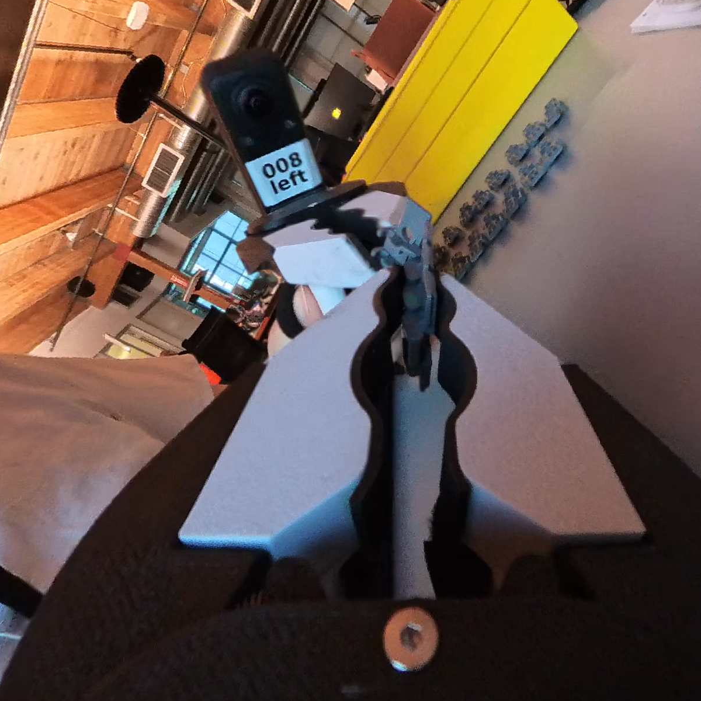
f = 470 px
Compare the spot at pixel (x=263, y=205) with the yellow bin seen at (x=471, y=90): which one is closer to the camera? the spot at pixel (x=263, y=205)
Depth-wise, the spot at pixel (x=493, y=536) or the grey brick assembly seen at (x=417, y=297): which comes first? the spot at pixel (x=493, y=536)
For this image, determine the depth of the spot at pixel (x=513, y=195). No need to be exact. 29 centimeters
